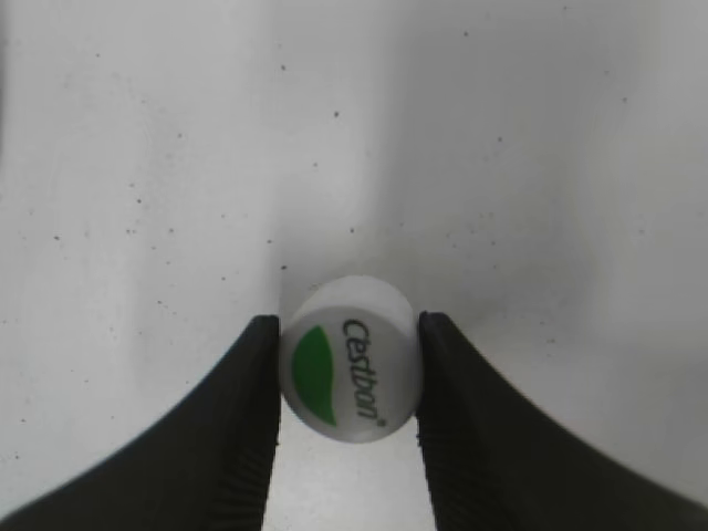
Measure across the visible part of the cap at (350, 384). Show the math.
Real size ≈ 3.4 cm
Edge pixels: (350, 277), (350, 443)
Apparent size = 443 − 277 = 166 px
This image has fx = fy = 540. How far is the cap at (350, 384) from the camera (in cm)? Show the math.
Distance from the camera = focal length × real size / apparent size = 540 × 3.4 / 166 = 11.1 cm
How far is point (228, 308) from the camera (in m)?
0.13
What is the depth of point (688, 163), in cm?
11.5
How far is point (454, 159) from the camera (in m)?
0.12
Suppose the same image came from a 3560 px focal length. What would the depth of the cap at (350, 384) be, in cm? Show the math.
Distance from the camera = focal length × real size / apparent size = 3560 × 3.4 / 166 = 72.9 cm
